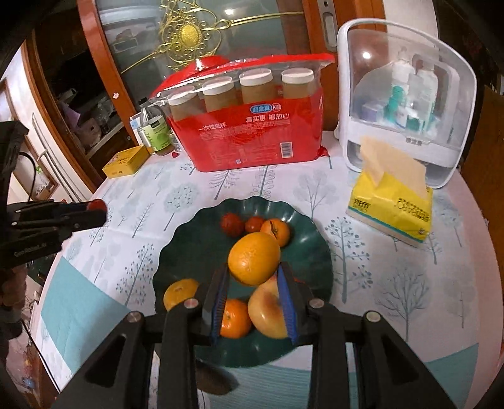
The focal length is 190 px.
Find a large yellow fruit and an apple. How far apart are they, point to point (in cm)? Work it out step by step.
Large yellow fruit: pixel (254, 257), depth ≈ 10.9 cm
Apple: pixel (265, 307), depth ≈ 16.4 cm
Offset in the image plane ≈ 6.1 cm
Depth offset = 16.4 − 10.9 = 5.5 cm
Straight-line distance = √(offset in the image plane² + depth offset²) = √(6.1² + 5.5²) = 8.2 cm
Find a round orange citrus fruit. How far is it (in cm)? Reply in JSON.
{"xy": [237, 324], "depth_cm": 18.0}
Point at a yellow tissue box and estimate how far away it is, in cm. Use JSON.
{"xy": [125, 164], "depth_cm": 49.6}
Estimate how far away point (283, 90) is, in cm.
26.5
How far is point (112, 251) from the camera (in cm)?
33.1
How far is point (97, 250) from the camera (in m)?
0.34
